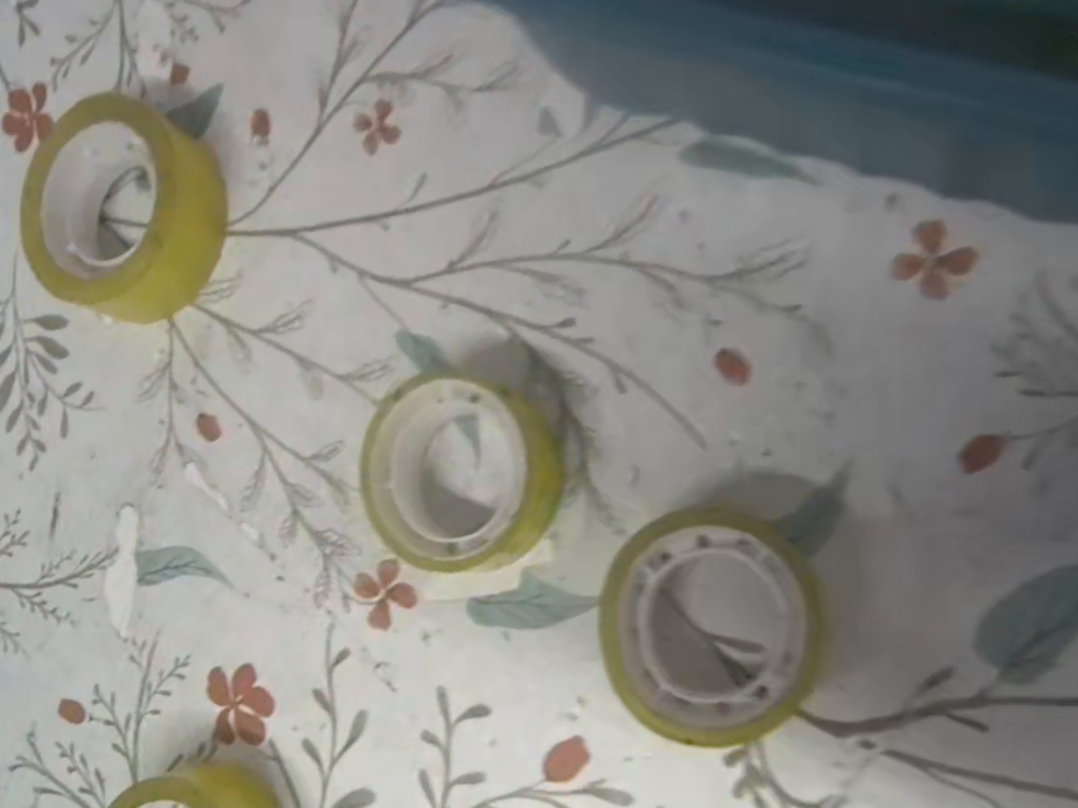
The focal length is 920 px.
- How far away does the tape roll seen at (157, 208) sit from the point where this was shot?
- 21.9 cm
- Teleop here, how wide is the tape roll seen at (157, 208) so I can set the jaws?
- 5.2 cm
